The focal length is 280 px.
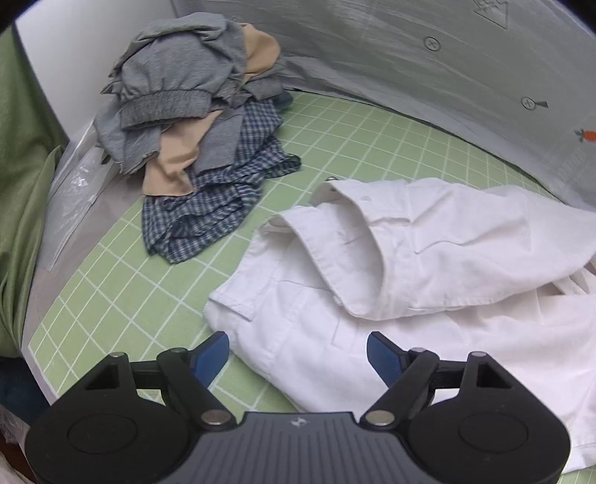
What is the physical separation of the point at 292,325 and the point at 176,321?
11.5 centimetres

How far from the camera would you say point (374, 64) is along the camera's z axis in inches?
15.66

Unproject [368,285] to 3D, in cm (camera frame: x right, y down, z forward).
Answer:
(5.6, 1.4, 21.3)

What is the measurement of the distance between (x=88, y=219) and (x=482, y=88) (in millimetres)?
677

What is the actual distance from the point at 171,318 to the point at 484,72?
56.6 cm

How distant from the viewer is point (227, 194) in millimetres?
320

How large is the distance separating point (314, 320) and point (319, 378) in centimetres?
4.6

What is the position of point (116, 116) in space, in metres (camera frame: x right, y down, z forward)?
(-0.271, -0.227, 0.302)

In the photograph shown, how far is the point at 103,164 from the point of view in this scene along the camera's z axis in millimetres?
340

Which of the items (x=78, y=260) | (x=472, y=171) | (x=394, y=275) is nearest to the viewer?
(x=394, y=275)

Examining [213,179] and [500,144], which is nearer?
[213,179]

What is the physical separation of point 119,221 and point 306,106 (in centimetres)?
38.2

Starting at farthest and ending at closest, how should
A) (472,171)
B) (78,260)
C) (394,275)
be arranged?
(472,171) → (78,260) → (394,275)

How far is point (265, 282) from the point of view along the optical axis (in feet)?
0.790

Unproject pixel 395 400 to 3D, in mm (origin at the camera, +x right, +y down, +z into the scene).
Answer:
(26, 36, 64)

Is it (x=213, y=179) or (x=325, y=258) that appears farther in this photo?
(x=213, y=179)

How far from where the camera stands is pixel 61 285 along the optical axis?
26.9 cm

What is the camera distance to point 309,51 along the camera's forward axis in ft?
1.457

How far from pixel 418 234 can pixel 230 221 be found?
0.200 metres

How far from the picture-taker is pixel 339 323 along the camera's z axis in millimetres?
212

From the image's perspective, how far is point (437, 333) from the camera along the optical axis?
0.211 metres

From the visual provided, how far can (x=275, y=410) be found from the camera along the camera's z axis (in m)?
0.198

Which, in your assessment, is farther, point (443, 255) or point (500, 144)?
point (500, 144)
